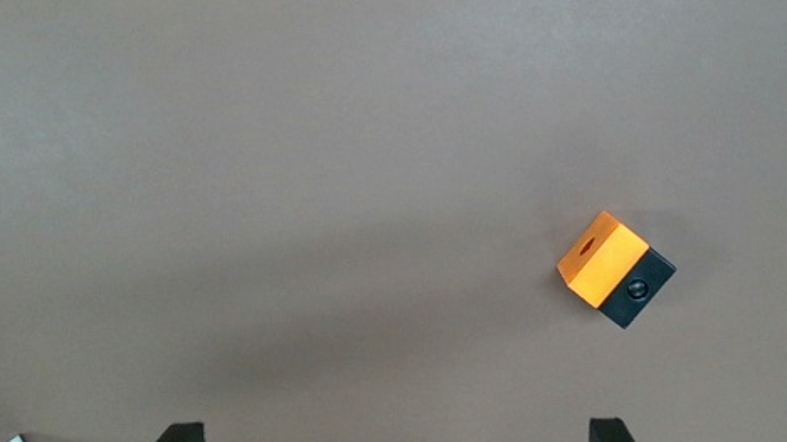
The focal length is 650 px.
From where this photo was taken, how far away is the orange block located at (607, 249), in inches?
21.9 in
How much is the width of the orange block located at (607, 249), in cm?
7.2 cm
